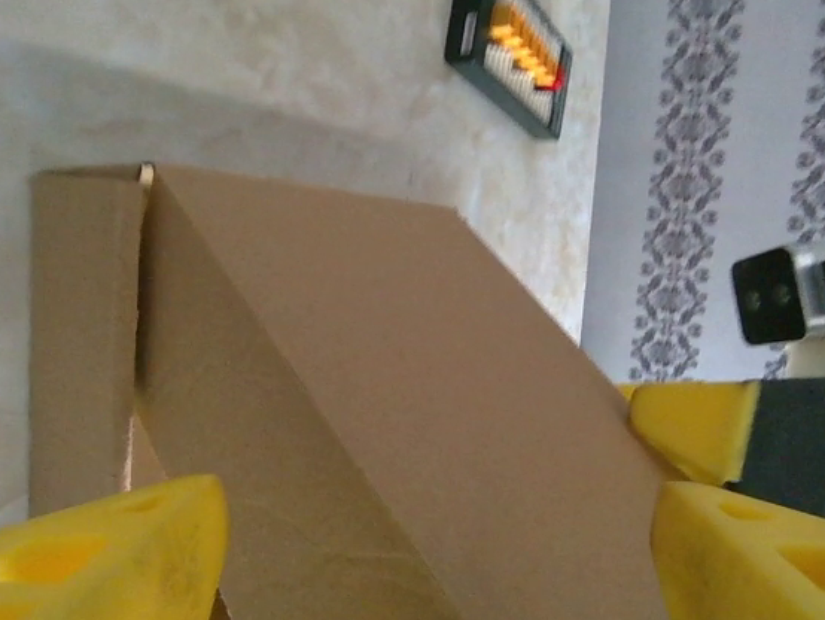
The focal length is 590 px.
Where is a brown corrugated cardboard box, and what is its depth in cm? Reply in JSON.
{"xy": [440, 482], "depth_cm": 12.0}
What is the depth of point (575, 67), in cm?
49.2
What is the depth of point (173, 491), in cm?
8.4
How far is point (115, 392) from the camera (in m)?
0.140
